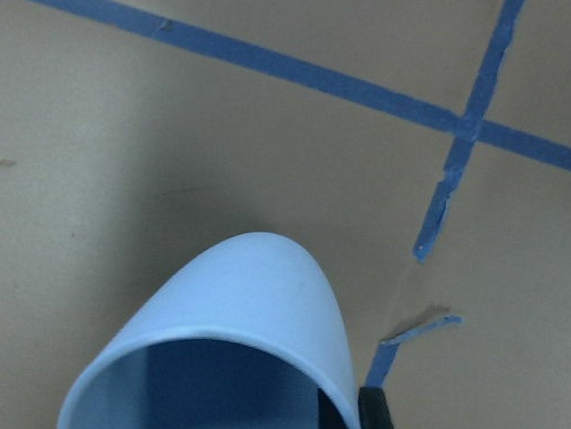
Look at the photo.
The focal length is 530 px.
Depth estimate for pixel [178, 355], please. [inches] 7.8
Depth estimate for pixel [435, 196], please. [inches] 9.4
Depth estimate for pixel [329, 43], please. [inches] 9.0
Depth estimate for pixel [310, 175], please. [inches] 9.3
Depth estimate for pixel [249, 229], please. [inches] 9.5
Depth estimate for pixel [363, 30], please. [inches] 8.9
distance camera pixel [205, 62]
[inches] 9.0
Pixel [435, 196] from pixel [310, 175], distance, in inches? 2.3
